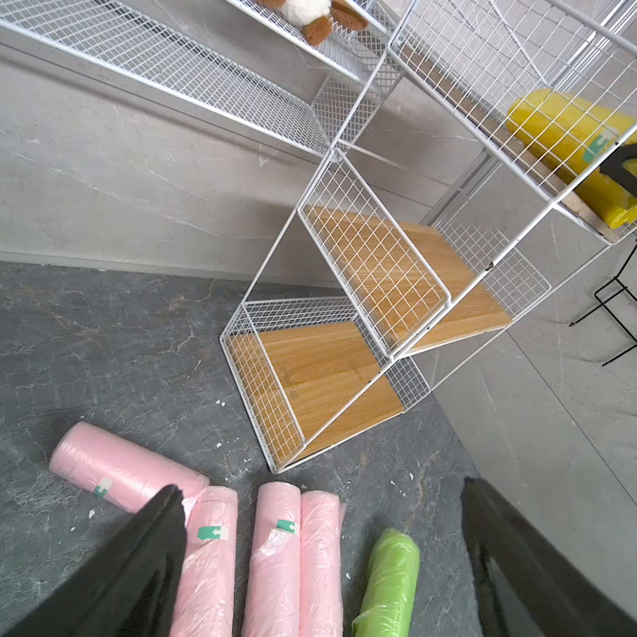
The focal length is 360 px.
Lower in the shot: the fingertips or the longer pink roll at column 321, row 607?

The longer pink roll at column 321, row 607.

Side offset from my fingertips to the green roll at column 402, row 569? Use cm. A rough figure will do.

Right by 9 cm.

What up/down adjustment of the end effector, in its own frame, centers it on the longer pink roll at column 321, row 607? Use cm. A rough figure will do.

Down by 31 cm.

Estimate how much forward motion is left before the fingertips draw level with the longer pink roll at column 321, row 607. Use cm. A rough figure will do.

12 cm.

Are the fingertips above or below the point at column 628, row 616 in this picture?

Above.

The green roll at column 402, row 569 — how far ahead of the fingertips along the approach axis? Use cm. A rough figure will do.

17 cm.

